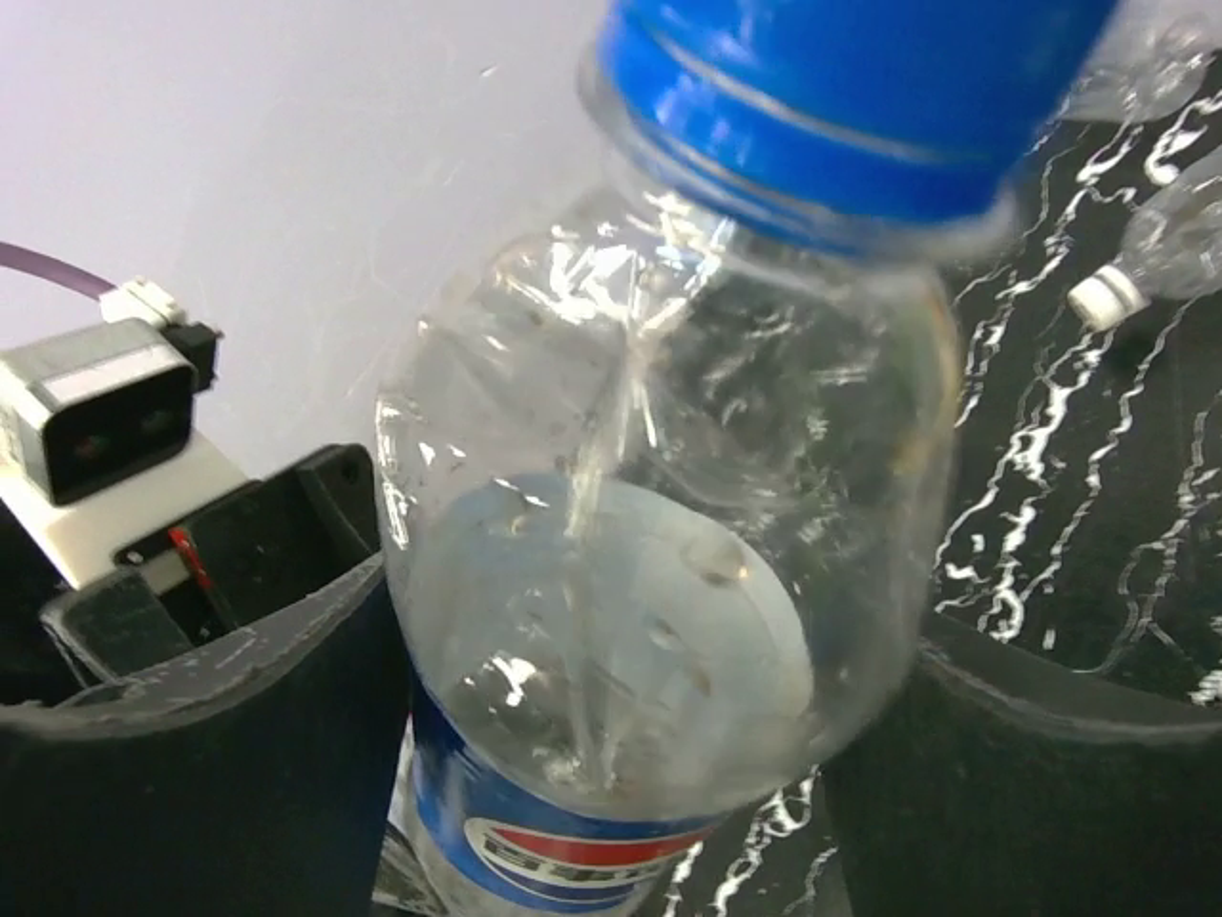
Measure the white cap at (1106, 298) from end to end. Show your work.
Physical size: about 3.1 cm
Endpoints: (1090, 275), (1122, 320)
Size in pixels = sqrt((1122 - 1090)^2 + (320 - 275)^2) = 55 px
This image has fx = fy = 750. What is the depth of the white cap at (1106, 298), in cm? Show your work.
Distance from the camera = focal length * physical size / size in pixels = 750 * 3.1 / 55 = 42.3 cm
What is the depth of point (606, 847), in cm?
10.6
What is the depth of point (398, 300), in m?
0.66
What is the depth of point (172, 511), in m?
0.22
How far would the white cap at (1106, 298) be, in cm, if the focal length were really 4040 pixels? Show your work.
Distance from the camera = focal length * physical size / size in pixels = 4040 * 3.1 / 55 = 227.7 cm
